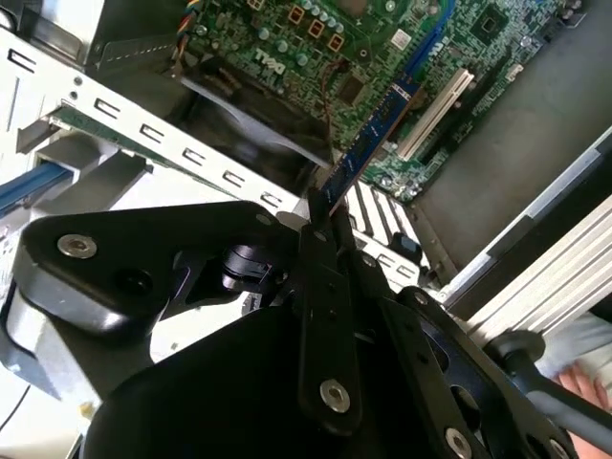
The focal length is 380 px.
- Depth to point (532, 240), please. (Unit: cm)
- 21.4 cm, roughly.
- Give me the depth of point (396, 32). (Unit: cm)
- I'd estimate 29.9 cm.
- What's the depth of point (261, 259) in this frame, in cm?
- Maybe 10.5 cm.
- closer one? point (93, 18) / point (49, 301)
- Point (49, 301), by the look of it.
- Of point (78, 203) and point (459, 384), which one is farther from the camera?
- The more distant is point (78, 203).
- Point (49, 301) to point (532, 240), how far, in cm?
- Just about 22.9 cm.
